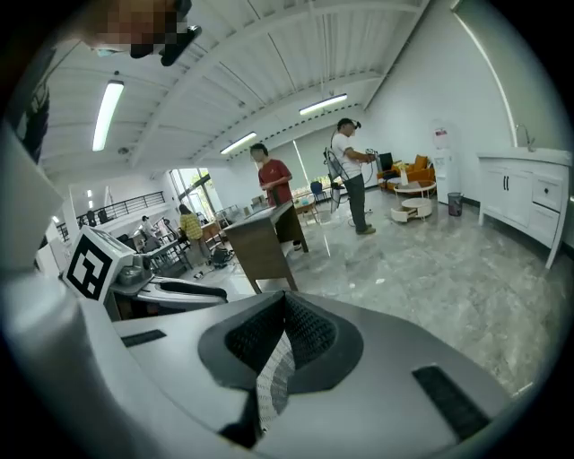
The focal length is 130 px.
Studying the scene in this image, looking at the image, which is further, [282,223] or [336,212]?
[336,212]

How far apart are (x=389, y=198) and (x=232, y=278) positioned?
11.527 ft

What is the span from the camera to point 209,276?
208.0 centimetres

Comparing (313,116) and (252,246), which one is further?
(313,116)

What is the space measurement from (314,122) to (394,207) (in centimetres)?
370.2

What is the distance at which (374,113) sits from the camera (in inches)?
113.14

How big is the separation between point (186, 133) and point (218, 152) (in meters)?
1.712

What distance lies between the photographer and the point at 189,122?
6.349 ft

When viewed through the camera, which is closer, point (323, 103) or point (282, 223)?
point (282, 223)

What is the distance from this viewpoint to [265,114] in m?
2.555

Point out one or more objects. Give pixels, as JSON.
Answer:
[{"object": "basket", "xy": [273, 380]}]

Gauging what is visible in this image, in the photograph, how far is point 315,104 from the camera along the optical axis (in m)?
2.375

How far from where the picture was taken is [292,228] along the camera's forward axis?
5.747 ft

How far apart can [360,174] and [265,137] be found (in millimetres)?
4031

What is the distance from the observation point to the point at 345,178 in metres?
1.517

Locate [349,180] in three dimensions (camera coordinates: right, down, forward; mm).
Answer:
(743, -565, 1489)

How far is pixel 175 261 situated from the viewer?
277.0 cm

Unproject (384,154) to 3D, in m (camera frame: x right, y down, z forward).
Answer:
(2.820, -2.130, 3.167)
